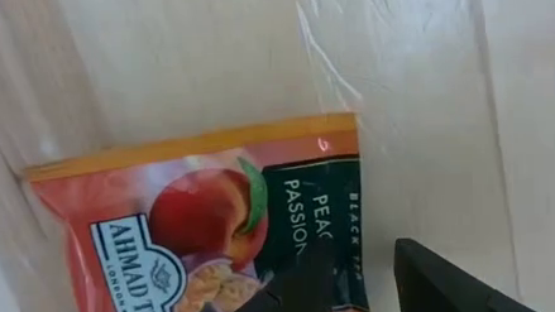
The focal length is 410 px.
Report the point-to-point distance between the orange tea sachet at pixel (204,249) and the spot at pixel (178,288). -> About 0.5 inches.
Tell me how far into the scene the orange tea sachet at pixel (204,249) sits, measured from the camera. -> About 4.0 inches.
How far off is the spot at pixel (345,101) from whoever took this picture? -> About 4.0 inches.
how far between the spot at pixel (384,172) and the spot at pixel (544,220) -> About 1.8 inches.
